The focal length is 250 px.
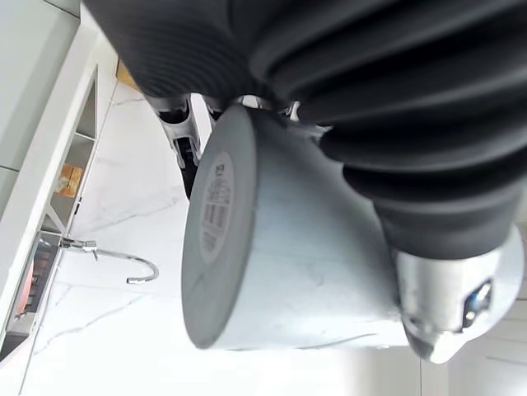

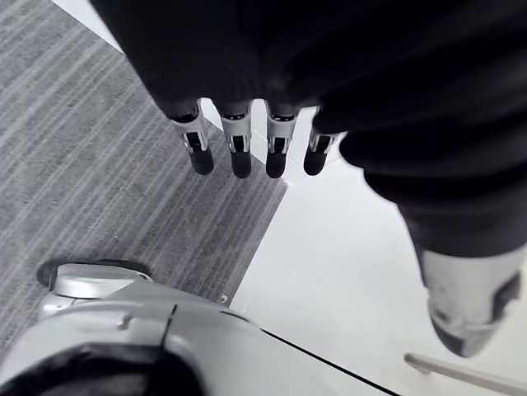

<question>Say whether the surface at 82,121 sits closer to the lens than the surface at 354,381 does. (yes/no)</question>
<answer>No.</answer>
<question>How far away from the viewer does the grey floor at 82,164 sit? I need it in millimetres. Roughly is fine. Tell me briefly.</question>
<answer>The depth is 569 mm.</answer>
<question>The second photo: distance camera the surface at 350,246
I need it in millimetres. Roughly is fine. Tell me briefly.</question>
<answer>Roughly 408 mm.</answer>
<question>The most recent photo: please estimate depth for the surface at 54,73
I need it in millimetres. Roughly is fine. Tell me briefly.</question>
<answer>575 mm, roughly.</answer>
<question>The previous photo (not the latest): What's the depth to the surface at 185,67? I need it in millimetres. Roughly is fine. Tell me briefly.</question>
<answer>About 76 mm from the camera.</answer>
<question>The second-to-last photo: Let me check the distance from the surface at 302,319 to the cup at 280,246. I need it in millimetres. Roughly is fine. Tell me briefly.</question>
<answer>Approximately 24 mm.</answer>
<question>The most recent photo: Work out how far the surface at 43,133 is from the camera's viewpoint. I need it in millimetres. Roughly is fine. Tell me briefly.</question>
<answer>It's roughly 547 mm from the lens.</answer>
